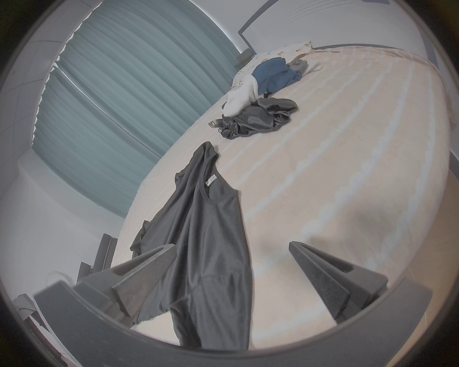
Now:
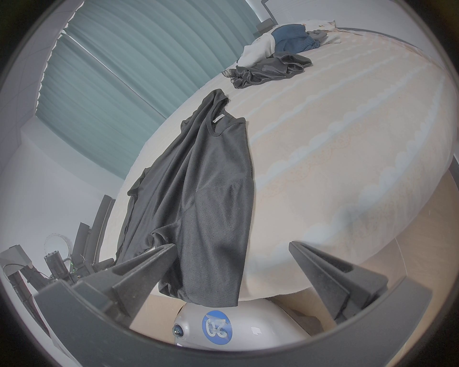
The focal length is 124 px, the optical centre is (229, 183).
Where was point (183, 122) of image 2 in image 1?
[177, 175]
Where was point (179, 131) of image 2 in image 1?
[174, 185]
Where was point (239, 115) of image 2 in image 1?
[231, 182]
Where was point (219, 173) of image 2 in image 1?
[219, 255]
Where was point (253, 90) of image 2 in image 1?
[242, 144]
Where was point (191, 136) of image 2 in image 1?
[187, 198]
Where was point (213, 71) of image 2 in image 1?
[201, 107]
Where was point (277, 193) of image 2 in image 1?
[273, 283]
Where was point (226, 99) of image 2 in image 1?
[216, 155]
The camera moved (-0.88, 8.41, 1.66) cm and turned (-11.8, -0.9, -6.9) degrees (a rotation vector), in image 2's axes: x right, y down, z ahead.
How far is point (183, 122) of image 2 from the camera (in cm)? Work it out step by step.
In image 1: (177, 175)
Lens distortion: too large to triangulate
Depth by eye: about 42.7 cm
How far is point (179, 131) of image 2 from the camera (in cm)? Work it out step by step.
In image 1: (174, 185)
Lens distortion: too large to triangulate
Depth by eye: about 46.5 cm
